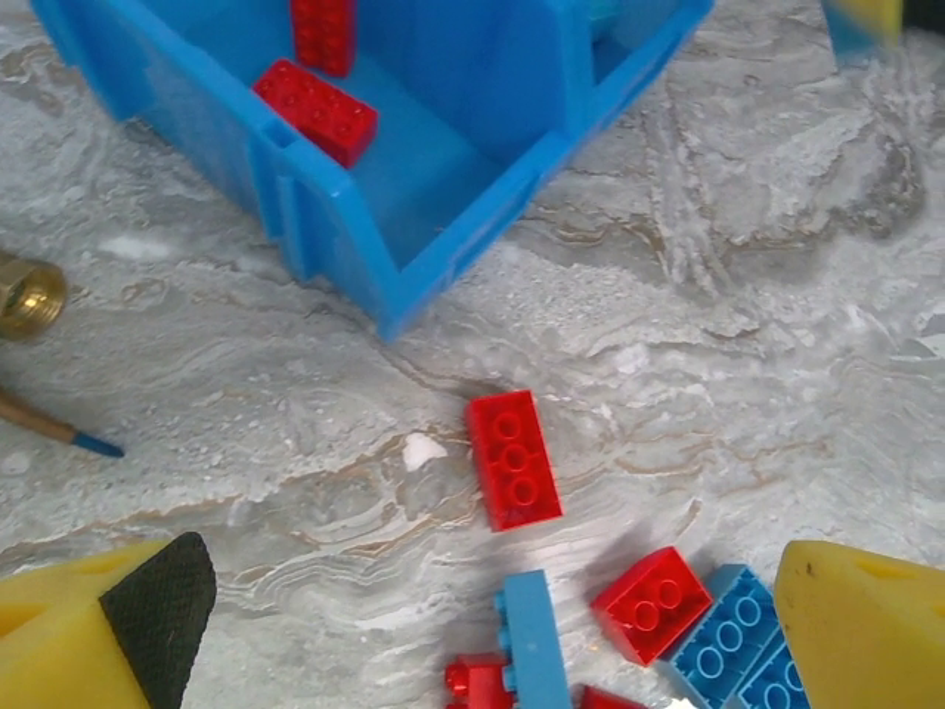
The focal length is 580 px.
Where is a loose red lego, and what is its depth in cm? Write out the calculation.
Location: (516, 460)
Edges: (495, 395), (528, 525)
Apparent size = √((528 − 495)² + (525 − 395)²) = 134 px
Real size ≈ 6.4 cm
Distance = focal length × real size ÷ apparent size = 580 × 6.4 ÷ 134 = 27.7 cm
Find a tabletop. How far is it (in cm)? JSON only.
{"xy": [739, 296], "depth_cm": 36.8}
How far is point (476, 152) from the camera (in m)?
0.35
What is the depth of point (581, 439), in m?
0.31
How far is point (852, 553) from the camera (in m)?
0.08
